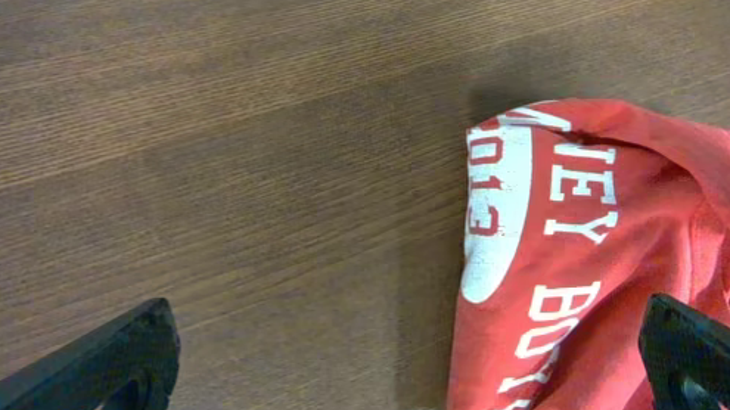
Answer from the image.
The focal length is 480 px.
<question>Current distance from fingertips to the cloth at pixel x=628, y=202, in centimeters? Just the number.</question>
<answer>21.6</answer>
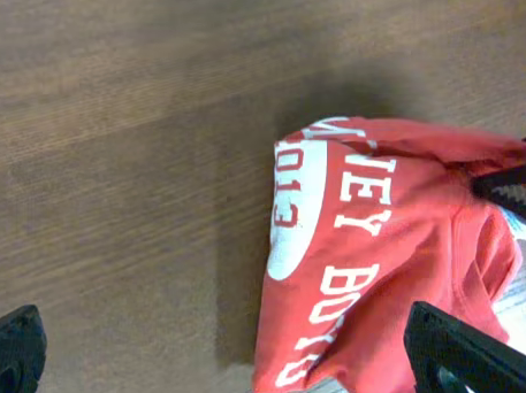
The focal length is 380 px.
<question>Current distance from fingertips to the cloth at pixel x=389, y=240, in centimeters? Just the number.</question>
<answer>20.4</answer>
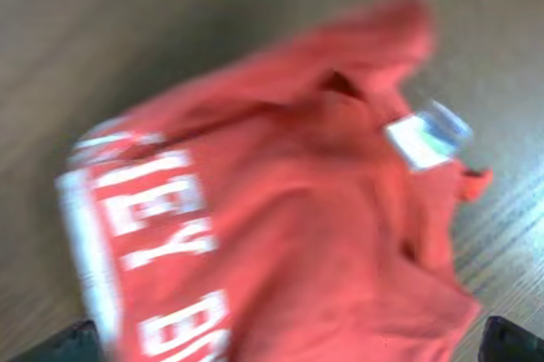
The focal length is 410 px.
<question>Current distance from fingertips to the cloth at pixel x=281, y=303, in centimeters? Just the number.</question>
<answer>12.0</answer>
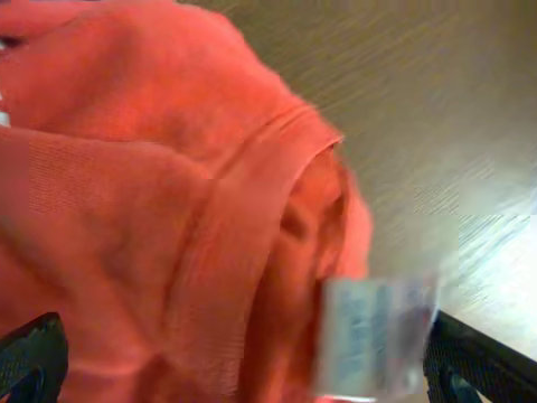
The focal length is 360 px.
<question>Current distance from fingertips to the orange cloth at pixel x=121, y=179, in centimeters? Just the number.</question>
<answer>9.7</answer>
